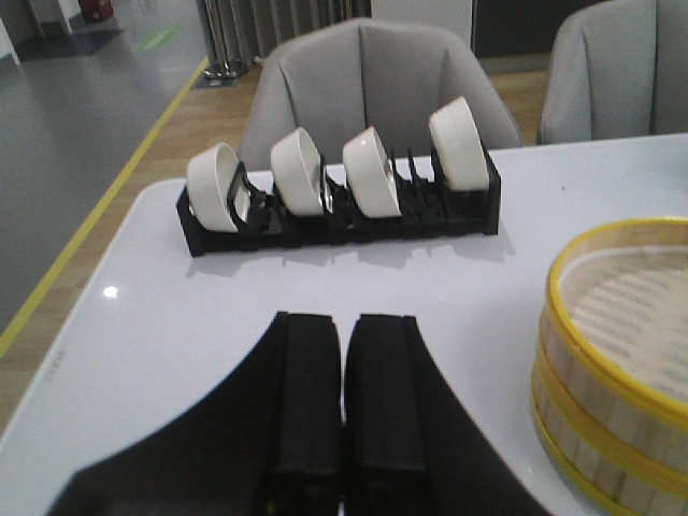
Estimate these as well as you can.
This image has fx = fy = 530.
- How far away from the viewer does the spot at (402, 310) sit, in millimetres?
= 577
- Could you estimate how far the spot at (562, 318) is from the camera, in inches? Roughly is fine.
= 14
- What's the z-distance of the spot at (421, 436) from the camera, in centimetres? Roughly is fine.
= 8
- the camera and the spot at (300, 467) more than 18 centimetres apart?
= No.
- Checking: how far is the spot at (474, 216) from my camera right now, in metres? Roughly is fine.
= 0.67
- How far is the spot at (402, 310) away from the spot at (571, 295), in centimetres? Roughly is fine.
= 19
